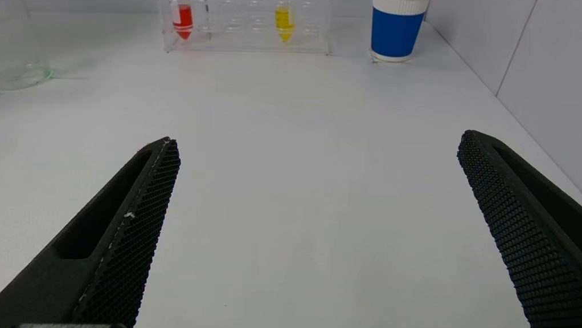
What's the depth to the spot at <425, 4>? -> 0.475 m.
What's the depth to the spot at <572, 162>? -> 0.334 m.
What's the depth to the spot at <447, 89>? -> 0.465 m.
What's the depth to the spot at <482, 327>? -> 0.223 m.
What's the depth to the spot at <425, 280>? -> 0.248 m.
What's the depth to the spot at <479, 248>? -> 0.270 m.
